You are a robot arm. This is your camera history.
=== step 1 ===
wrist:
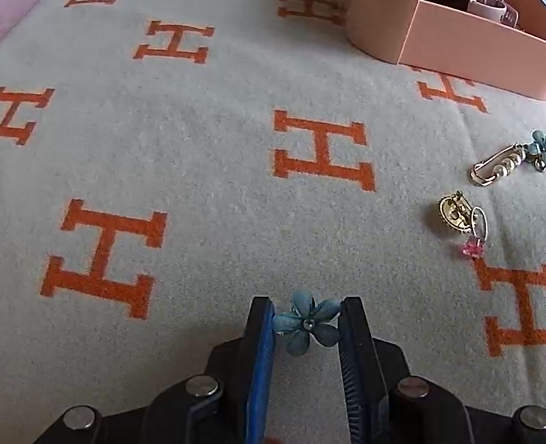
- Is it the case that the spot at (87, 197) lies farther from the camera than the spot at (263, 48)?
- No.
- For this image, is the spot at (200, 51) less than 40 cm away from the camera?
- Yes.
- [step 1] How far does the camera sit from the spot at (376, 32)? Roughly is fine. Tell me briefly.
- Around 22 cm.
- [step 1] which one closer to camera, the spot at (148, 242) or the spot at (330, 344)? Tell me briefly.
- That would be the spot at (330, 344).
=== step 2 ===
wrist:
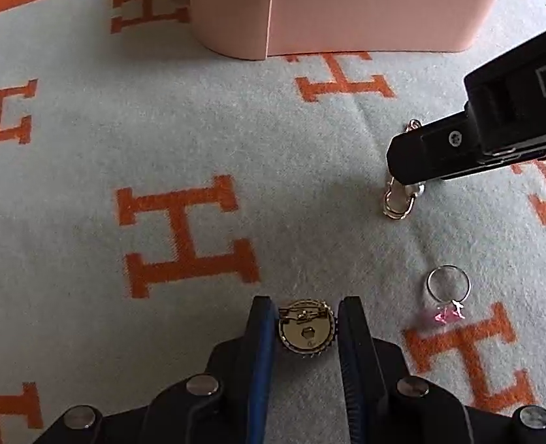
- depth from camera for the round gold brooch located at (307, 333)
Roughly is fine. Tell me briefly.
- 13 cm or so.
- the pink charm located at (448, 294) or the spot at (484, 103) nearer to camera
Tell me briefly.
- The spot at (484, 103) is closest.
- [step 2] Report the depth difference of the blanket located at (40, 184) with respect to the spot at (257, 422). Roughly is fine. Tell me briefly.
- The blanket located at (40, 184) is 7 cm farther back.
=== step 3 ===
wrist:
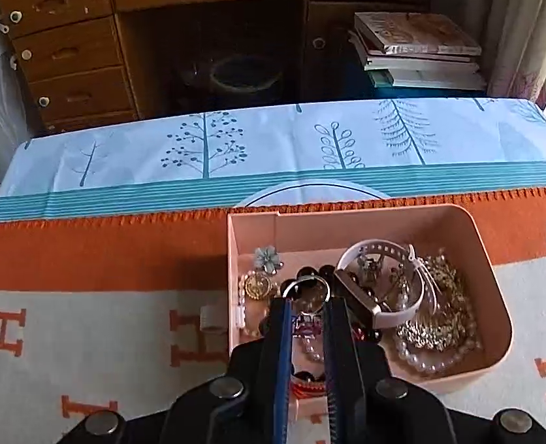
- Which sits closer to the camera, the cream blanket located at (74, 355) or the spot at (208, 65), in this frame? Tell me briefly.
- The cream blanket located at (74, 355) is nearer.
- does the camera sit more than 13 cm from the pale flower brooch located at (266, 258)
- Yes.
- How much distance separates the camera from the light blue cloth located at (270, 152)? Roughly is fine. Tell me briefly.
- It's about 38 cm away.
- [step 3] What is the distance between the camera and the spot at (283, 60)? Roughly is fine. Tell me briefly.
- Roughly 127 cm.
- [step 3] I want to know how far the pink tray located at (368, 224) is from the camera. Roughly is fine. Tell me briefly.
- It's about 29 cm away.
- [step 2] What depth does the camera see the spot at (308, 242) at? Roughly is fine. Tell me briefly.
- Maybe 14 cm.
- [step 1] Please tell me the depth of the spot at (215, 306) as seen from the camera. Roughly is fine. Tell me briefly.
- Roughly 14 cm.
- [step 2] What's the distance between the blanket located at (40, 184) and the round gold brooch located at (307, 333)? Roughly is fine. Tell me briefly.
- Somewhere around 12 cm.
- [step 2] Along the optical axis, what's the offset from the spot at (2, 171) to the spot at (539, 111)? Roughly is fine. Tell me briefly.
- Around -9 cm, I think.
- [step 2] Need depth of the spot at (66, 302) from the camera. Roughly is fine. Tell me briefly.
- Estimated at 13 cm.
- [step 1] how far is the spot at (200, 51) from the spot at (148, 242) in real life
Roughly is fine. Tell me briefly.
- Estimated: 13 cm.
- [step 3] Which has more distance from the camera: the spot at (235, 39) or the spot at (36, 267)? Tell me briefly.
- The spot at (235, 39) is more distant.
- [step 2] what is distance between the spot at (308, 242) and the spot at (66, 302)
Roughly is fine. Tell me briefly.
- 9 cm or so.
